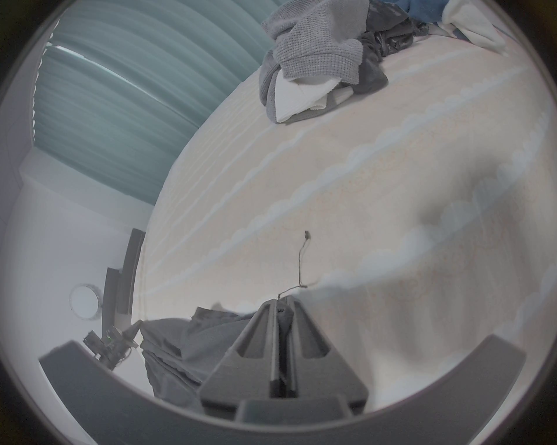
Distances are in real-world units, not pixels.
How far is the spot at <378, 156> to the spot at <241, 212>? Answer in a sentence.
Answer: I'd say 14.9cm.
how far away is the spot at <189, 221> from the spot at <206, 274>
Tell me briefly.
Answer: Roughly 15.8cm in a straight line.
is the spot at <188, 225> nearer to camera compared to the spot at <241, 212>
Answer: no
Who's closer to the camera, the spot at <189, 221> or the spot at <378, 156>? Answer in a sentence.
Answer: The spot at <378, 156> sits closer.
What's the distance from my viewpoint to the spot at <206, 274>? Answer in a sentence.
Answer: The spot at <206, 274> sits about 18.5cm away.
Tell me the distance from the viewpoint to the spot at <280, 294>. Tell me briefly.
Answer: About 11.1cm from the camera.
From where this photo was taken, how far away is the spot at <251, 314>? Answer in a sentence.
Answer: It's roughly 11.9cm from the lens.
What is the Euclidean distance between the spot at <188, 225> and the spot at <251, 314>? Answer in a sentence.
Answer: I'd say 24.3cm.
